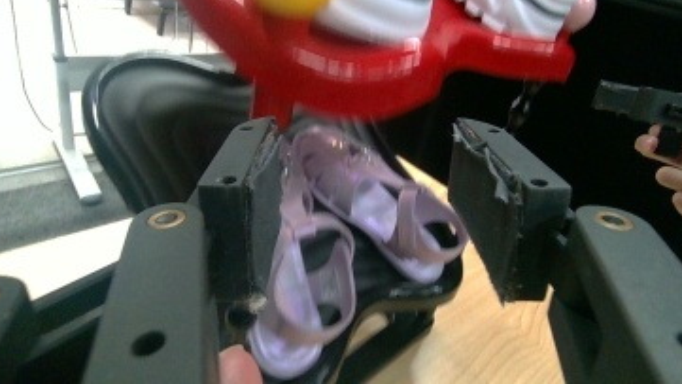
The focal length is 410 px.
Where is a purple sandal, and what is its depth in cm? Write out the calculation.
Position in the image: (376, 199)
Endpoints: (302, 131), (448, 260)
Size in pixels = sqrt((448 - 302)^2 + (260 - 131)^2) = 195 px
Physical size: about 16.3 cm
Depth = focal length * physical size / size in pixels = 410 * 16.3 / 195 = 34.3 cm
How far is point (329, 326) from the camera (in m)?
0.249
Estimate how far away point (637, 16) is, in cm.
104.4
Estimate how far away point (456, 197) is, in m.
0.115
